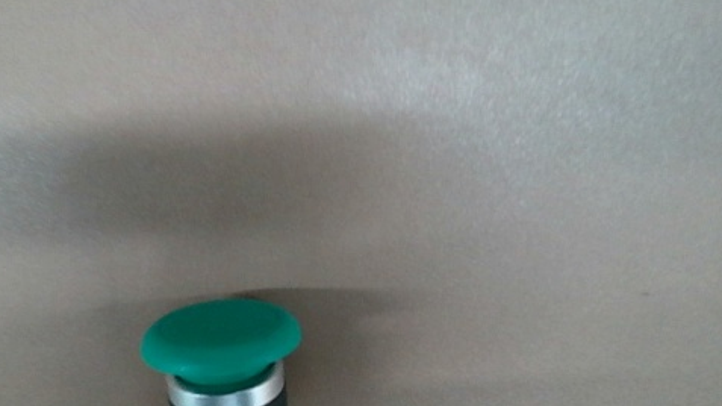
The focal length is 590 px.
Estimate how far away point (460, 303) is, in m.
0.158
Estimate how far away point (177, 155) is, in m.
0.157
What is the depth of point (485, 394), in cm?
16.3
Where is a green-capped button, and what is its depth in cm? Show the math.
Pixel: (220, 343)
Opposite edges: (143, 355), (301, 336)
Span in pixels = √((301 - 143)² + (355 - 336)²) = 159 px
Actual span ≈ 3.8 cm
Distance = focal length × actual span / span in pixels = 590 × 3.8 / 159 = 14.1 cm
